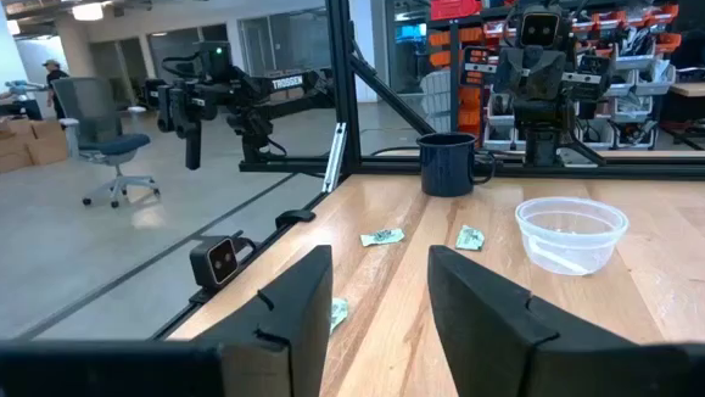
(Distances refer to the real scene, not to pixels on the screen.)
Query: Any idea how far the spot at pixel <479, 246> is from the spot at pixel <12, 3>? Answer in a sentence.
Result: A straight line from the spot at pixel <479, 246> to the spot at pixel <12, 3> would be 6.35 meters long.
Query: Which has the larger depth value, the spot at pixel <431, 83> or the spot at pixel <379, 316>? Answer in a sentence.
Result: In terms of distance to the camera, between the spot at pixel <431, 83> and the spot at pixel <379, 316> the larger belongs to the spot at pixel <431, 83>.
Query: Which is the more distant of the spot at pixel <518, 3> and the spot at pixel <12, 3>? Answer in a sentence.
Result: Depth comparison of the spot at pixel <518, 3> and the spot at pixel <12, 3>: the farther is the spot at pixel <12, 3>.
Query: From where the camera sits, does the spot at pixel <124, 35> lie nearer than the spot at pixel <479, 246>? Reply YES or NO.
Result: NO.
Query: The spot at pixel <124, 35> and the spot at pixel <56, 32>: distance? Answer in a sentence.
Result: The spot at pixel <124, 35> and the spot at pixel <56, 32> are 0.79 meters apart.
Query: How far is the spot at pixel <56, 32> from me, looking through this camera? Answer in a sentence.
Result: In this image, the depth of the spot at pixel <56, 32> is roughly 4.73 meters.
